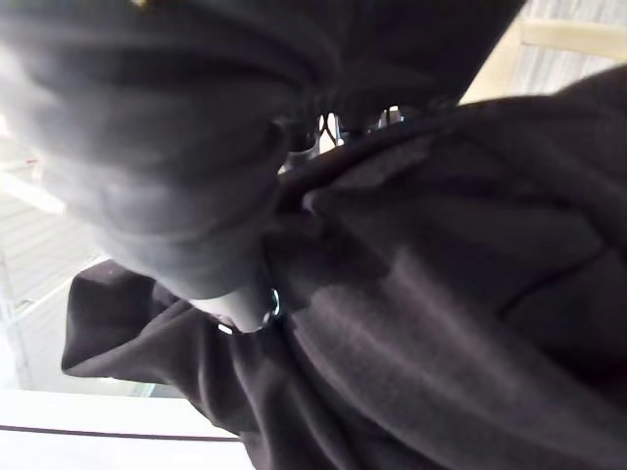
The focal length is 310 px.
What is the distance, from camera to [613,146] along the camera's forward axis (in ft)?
0.277

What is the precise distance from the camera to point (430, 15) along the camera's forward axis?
76 millimetres

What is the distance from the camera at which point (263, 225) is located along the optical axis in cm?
7.5

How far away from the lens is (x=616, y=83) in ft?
0.316

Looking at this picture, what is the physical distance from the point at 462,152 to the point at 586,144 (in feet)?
0.105

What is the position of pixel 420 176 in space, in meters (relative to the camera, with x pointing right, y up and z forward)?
(0.037, 0.022, 0.094)

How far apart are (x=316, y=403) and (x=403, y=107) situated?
100mm

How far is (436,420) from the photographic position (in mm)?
75

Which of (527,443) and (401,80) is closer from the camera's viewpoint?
(527,443)

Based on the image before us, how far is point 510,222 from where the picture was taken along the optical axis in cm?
8.9

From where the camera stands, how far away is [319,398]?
9.4 cm

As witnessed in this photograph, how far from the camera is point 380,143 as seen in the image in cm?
9.5

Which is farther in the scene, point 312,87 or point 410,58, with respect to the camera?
point 410,58

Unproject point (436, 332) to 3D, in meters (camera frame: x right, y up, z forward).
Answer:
(0.034, -0.020, 0.076)

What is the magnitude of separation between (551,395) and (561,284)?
0.034 m

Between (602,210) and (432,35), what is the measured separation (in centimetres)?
6.5

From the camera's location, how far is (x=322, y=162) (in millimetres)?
94

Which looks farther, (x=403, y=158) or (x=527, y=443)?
(x=403, y=158)

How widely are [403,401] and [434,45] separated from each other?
0.095m

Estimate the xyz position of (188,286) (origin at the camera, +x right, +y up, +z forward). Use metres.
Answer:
(-0.027, -0.009, 0.077)
